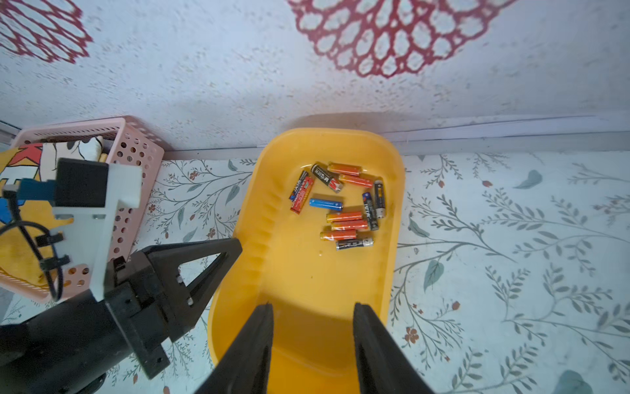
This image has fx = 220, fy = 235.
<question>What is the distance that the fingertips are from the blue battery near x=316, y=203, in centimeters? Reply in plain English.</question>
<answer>Right now, the blue battery near x=316, y=203 is 19.5 centimeters from the gripper tips.</answer>
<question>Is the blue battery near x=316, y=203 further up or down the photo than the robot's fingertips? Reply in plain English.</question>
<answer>The blue battery near x=316, y=203 is further up in the photo.</answer>
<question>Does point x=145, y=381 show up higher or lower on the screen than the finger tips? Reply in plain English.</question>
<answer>In the picture, point x=145, y=381 appears lower than the finger tips.</answer>
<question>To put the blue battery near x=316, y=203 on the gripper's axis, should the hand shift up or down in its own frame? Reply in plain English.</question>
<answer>For pointing at the blue battery near x=316, y=203, the required vertical shift in the gripper's own frame is down.</answer>
